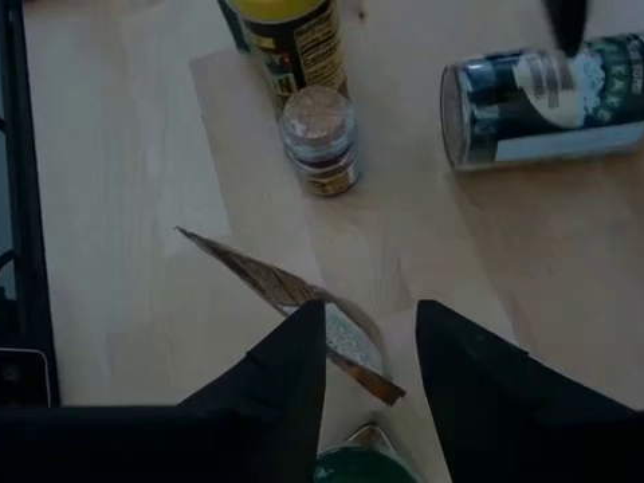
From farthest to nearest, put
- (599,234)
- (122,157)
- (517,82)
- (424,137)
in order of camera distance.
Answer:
(122,157) → (424,137) → (599,234) → (517,82)

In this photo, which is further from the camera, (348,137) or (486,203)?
(486,203)

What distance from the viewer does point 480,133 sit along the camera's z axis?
0.21 m

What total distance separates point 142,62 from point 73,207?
4.57 inches

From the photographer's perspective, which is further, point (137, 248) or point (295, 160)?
point (137, 248)

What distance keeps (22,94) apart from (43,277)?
0.484 feet

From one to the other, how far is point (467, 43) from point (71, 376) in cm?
31.6

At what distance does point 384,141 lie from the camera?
0.27m

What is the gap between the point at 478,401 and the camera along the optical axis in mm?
71

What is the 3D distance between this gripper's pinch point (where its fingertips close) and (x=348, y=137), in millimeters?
130

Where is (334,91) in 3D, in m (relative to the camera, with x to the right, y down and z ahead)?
(0.006, -0.073, 0.214)

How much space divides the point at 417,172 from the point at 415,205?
2.2 cm

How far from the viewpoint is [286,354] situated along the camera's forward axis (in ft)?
0.24

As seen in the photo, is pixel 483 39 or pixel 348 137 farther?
pixel 483 39

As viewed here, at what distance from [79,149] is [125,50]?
84mm

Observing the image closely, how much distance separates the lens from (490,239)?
239 mm

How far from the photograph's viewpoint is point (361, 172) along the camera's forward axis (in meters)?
0.26

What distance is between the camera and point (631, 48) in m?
0.20

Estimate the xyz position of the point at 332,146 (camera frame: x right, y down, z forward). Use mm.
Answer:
(5, -46, 214)

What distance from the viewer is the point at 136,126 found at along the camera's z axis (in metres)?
0.30

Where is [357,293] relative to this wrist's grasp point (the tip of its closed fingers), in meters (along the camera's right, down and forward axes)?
(0.007, 0.009, 0.131)

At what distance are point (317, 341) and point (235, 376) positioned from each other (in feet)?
0.07

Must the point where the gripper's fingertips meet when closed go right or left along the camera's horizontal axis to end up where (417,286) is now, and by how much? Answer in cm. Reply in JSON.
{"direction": "right", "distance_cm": 4.0}

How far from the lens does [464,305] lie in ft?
0.76

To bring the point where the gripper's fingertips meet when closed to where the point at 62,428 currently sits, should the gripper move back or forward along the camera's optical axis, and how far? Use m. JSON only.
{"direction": "back", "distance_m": 0.074}

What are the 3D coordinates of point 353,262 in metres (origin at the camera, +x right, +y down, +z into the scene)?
(0.018, 0.012, 0.246)

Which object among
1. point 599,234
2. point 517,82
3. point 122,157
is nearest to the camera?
point 517,82
